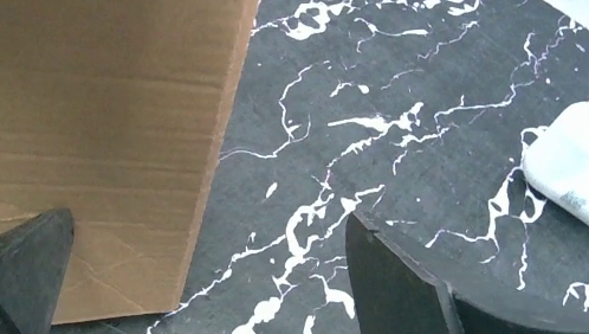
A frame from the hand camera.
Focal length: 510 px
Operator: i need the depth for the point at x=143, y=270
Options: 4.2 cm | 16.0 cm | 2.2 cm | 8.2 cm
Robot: 16.0 cm
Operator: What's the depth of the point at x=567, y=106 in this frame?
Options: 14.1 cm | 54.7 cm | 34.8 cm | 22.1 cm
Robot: 34.8 cm
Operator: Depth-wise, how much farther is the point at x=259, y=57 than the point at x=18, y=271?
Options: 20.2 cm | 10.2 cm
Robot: 20.2 cm
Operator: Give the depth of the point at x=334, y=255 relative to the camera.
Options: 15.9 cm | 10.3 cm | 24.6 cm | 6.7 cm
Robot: 24.6 cm
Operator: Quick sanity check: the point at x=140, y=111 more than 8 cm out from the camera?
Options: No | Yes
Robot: Yes
